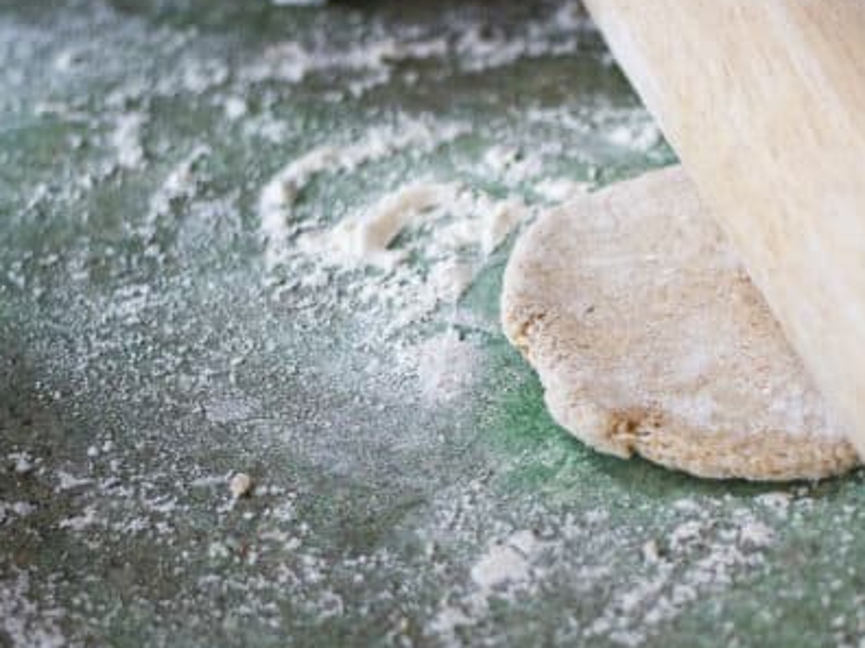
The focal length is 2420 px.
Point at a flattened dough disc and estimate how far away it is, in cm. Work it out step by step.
Location: (665, 339)
Edge pixels: (534, 221), (835, 474)
Span in pixels = √((835 - 534)² + (474 - 221)²) = 393 px
Real span ≈ 11.4 cm
Depth = focal length × real span / span in pixels = 2420 × 11.4 / 393 = 70.2 cm
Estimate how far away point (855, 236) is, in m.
0.633
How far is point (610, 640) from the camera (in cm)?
63.0
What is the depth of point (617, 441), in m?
0.674
